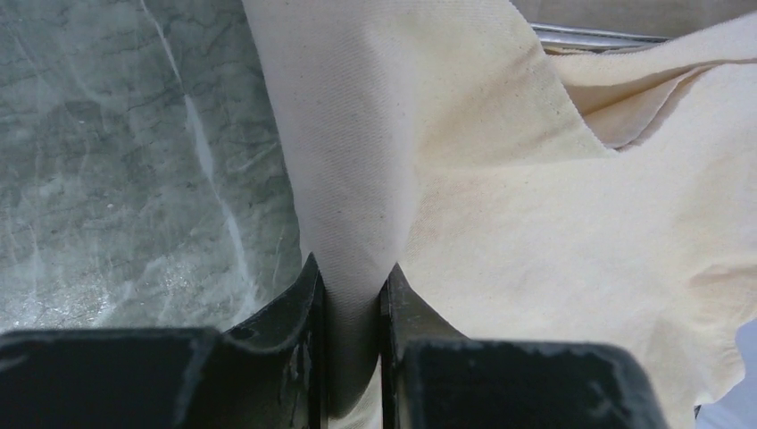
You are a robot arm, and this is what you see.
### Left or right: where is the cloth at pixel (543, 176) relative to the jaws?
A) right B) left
A

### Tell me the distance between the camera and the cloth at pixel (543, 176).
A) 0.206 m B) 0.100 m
A

